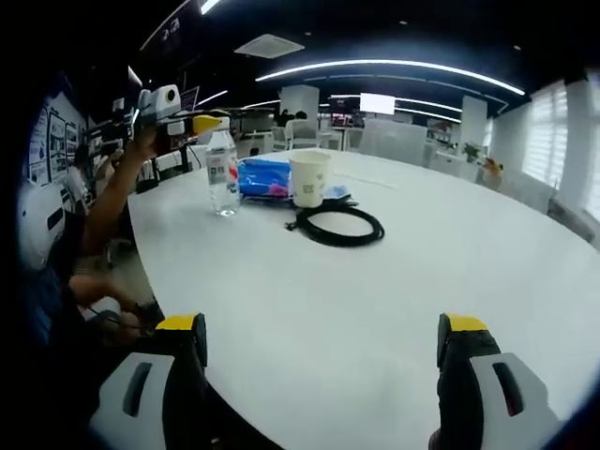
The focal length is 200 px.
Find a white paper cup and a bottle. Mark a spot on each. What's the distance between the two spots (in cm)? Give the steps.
White paper cup: pixel (309, 164), depth ≈ 29.1 cm
Bottle: pixel (221, 154), depth ≈ 29.8 cm
Gap across the image ≈ 15.6 cm
Depth gap = 29.8 - 29.1 = 0.7 cm
Straight-line distance = √(gap across the image² + depth gap²) = √(15.6² + 0.7²) = 15.6 cm
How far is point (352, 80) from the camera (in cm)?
372.3
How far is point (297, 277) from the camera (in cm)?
21.8
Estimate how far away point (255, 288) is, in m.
0.199
